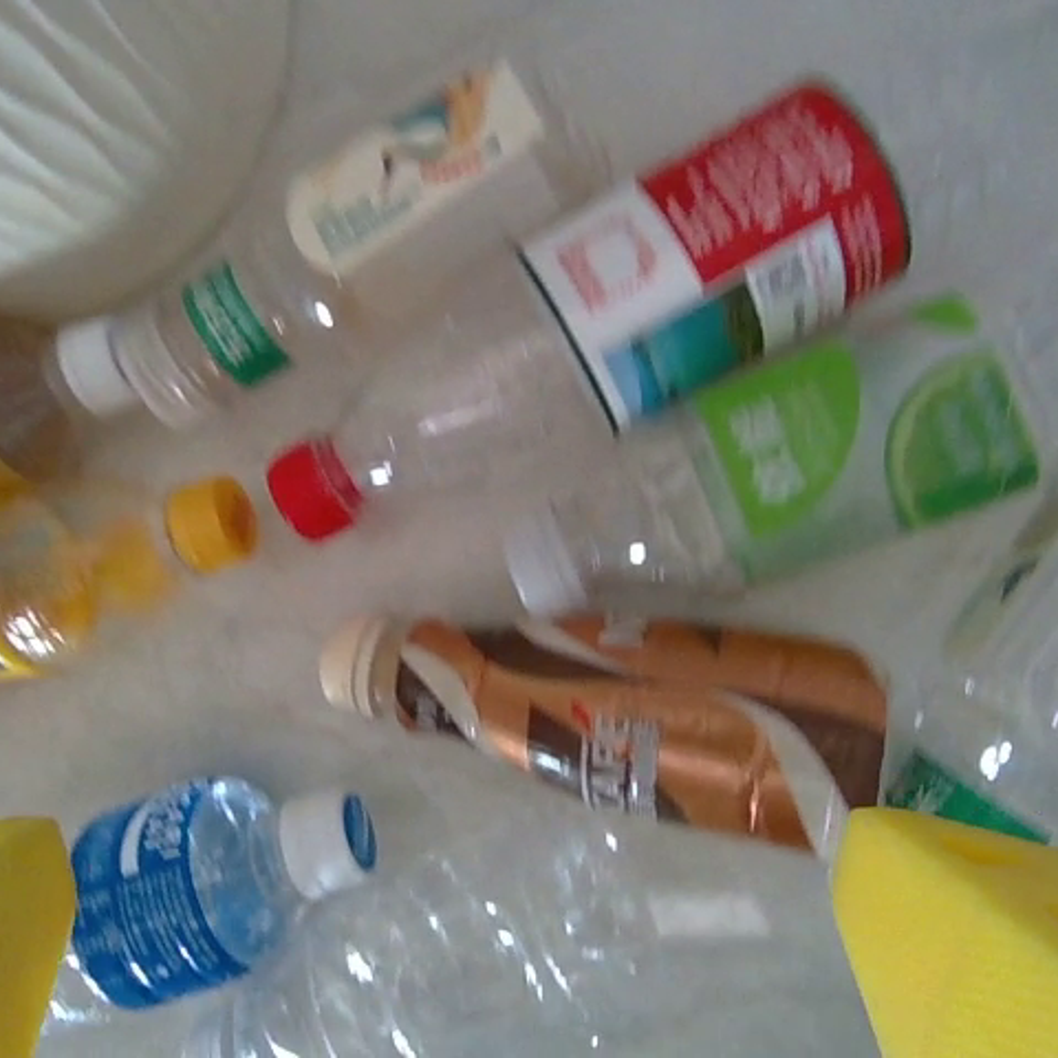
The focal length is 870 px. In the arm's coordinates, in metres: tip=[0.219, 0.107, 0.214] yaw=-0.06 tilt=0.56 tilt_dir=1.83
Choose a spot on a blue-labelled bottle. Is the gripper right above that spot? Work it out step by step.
Blue-labelled bottle: pixel (170, 880)
Going straight down, the gripper lands at: (552, 692)
Offset right in the picture ≈ -0.112 m
Offset up in the picture ≈ -0.056 m
Picture right, in the arm's axes = (cos(yaw), sin(yaw)) = (cos(-0.06), sin(-0.06)) = (0.998, -0.060)
Picture up, in the arm's axes = (-sin(yaw), cos(yaw)) = (0.060, 0.998)
Move = offset right * picture right + offset up * picture up = -0.112 * (0.998, -0.060) + (-0.056) * (0.060, 0.998) = (-0.115, -0.049) m
Goal = tip + move = (0.219, 0.107) + (-0.115, -0.049) = (0.104, 0.058) m
Distance to move = sqrt((-0.115)^2 + (-0.049)^2) = 0.125 m
Lined up (within 0.02 m)? 0.125 >= 0.02, so no
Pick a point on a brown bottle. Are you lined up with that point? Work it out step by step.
Brown bottle: pixel (644, 706)
Going straight down, the gripper lands at: (552, 692)
Offset right in the picture ≈ 0.025 m
Offset up in the picture ≈ -0.002 m
Picture right, in the arm's axes = (cos(yaw), sin(yaw)) = (cos(-0.06), sin(-0.06)) = (0.998, -0.060)
Picture up, in the arm's axes = (-sin(yaw), cos(yaw)) = (0.060, 0.998)
Move = offset right * picture right + offset up * picture up = 0.025 * (0.998, -0.060) + (-0.002) * (0.060, 0.998) = (0.025, -0.003) m
Goal = tip + move = (0.219, 0.107) + (0.025, -0.003) = (0.244, 0.104) m
Distance to move = sqrt(0.025^2 + (-0.003)^2) = 0.025 m
Lined up (within 0.02 m)? 0.025 >= 0.02, so no
